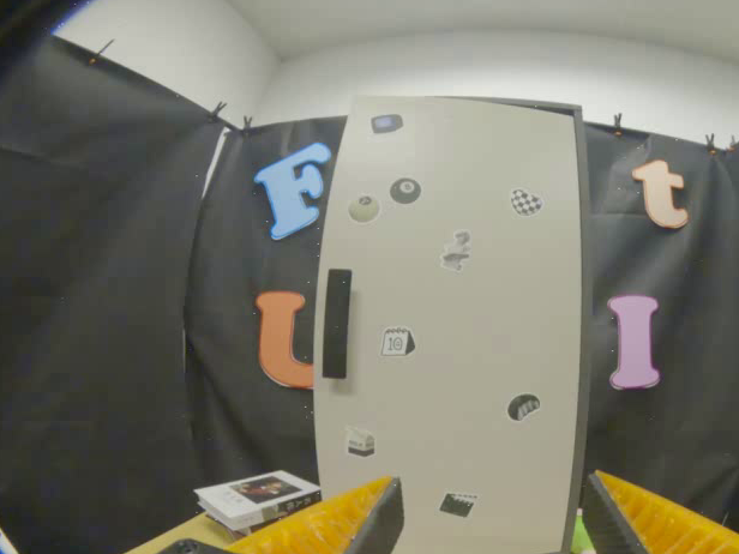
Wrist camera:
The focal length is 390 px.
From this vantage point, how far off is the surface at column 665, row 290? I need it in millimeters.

Close to 905 mm.

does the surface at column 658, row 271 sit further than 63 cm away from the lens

yes

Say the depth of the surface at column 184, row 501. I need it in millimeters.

Looks like 971 mm.

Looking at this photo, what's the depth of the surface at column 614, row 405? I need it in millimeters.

About 873 mm from the camera.

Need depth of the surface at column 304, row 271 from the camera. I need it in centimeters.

The surface at column 304, row 271 sits about 112.8 cm away.

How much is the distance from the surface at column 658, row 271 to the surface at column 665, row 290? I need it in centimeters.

They're about 7.1 cm apart.

